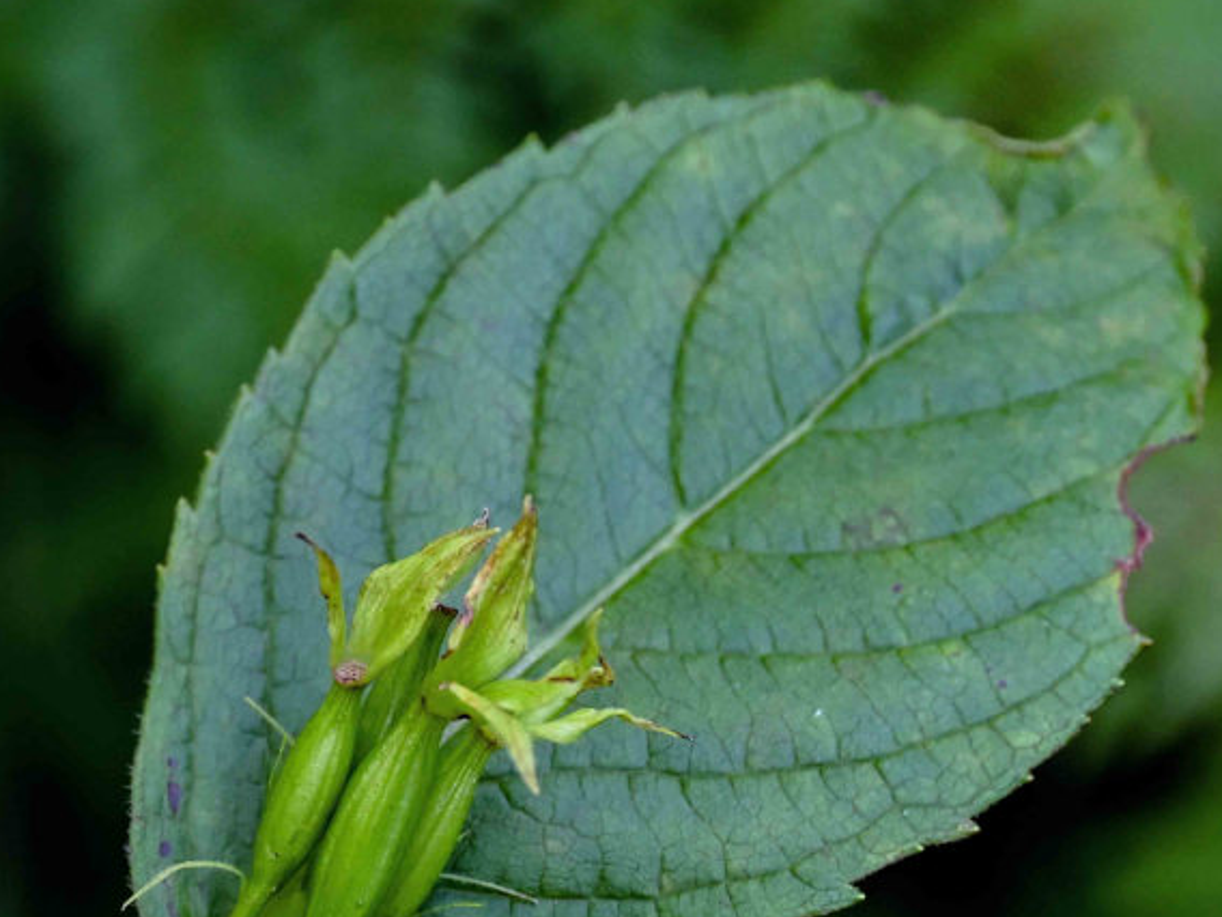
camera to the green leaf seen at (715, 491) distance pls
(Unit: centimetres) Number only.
17.1

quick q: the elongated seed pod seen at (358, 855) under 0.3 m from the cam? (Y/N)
Y.

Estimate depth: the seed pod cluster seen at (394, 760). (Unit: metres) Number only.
0.153

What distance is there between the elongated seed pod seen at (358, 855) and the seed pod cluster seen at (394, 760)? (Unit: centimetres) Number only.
0.6

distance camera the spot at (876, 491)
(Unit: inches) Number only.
6.7

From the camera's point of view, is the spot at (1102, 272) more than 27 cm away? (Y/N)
N.

